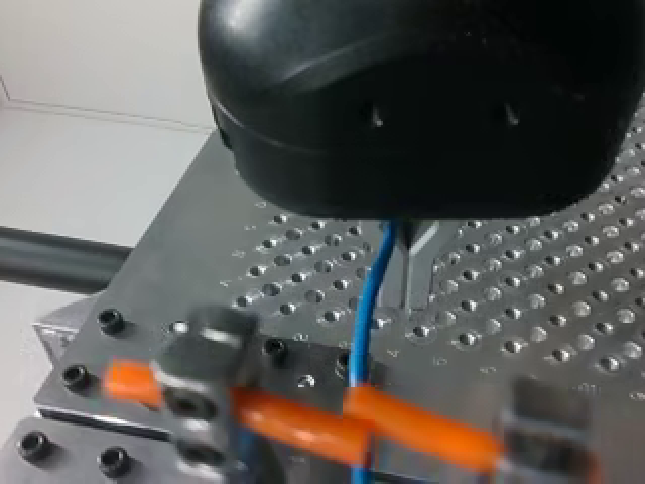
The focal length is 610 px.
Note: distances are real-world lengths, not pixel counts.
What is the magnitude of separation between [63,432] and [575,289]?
8.91 inches

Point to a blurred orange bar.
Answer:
(309, 424)

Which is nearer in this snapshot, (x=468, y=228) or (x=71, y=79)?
(x=468, y=228)

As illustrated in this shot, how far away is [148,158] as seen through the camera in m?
1.54

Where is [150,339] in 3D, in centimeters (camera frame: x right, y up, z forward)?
(-7.2, -4.1, 26.2)

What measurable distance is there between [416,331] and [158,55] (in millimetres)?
1395

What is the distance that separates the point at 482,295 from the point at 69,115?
1.63 meters

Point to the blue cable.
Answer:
(367,305)

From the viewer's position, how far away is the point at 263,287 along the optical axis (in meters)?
0.28

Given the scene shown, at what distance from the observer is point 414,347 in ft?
0.85

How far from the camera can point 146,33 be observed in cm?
146.8

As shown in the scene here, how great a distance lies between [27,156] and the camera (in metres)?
1.54

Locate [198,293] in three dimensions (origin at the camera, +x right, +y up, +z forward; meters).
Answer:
(-0.056, -0.023, 0.282)

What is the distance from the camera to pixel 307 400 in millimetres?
235

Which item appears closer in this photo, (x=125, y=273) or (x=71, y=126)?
(x=125, y=273)

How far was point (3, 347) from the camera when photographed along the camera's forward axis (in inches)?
46.08

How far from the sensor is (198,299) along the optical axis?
279mm

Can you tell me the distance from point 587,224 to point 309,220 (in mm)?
147

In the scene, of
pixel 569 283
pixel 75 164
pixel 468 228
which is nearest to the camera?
pixel 569 283
